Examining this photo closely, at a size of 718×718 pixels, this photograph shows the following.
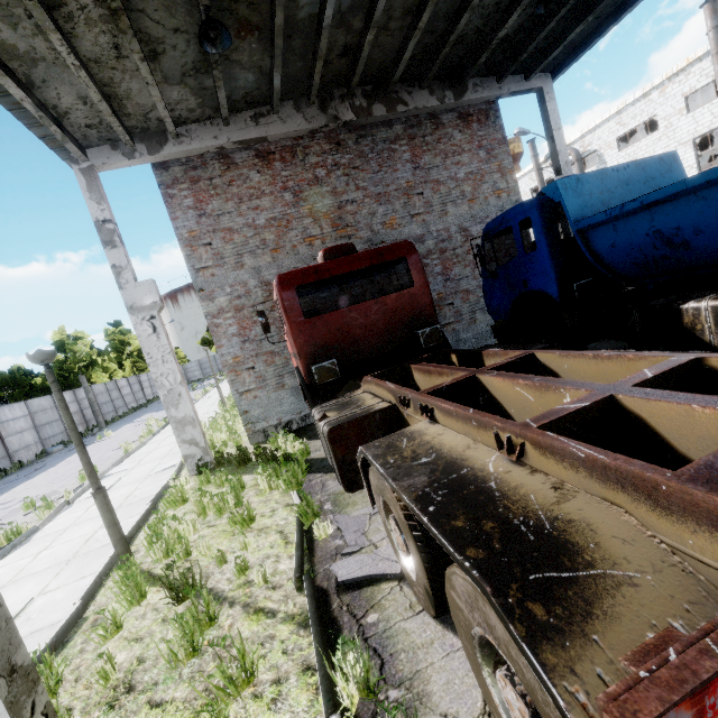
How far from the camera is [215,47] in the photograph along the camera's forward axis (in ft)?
19.9

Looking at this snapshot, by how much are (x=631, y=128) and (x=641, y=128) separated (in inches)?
467

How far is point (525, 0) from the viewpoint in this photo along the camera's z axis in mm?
7789

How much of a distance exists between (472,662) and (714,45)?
3140 centimetres

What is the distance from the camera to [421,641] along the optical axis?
9.18ft

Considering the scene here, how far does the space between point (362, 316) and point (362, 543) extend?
387cm

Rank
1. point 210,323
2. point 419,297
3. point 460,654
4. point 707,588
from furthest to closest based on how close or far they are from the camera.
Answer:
point 210,323
point 419,297
point 460,654
point 707,588

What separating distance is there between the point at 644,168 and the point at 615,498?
7.59 m

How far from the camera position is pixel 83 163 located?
8188 mm

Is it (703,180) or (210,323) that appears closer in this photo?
(703,180)

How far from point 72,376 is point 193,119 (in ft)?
114

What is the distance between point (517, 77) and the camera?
10.8 m

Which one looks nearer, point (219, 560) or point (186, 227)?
point (219, 560)

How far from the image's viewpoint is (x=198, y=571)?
185 inches

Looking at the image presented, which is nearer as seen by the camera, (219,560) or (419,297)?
(219,560)

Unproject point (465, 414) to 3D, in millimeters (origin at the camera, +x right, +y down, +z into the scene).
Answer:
(770, 403, 2607)

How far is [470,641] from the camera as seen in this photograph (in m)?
1.95

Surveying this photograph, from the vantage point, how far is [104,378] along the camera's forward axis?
3803cm

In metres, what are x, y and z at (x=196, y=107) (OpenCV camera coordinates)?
(-3.74, -5.80, 8.27)

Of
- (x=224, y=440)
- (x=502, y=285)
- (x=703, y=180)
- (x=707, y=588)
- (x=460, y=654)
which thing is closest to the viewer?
(x=707, y=588)

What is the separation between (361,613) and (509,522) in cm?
231

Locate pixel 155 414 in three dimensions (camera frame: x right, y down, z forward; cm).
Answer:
(-1564, 427, 2758)

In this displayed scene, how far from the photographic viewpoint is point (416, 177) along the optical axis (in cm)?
1096
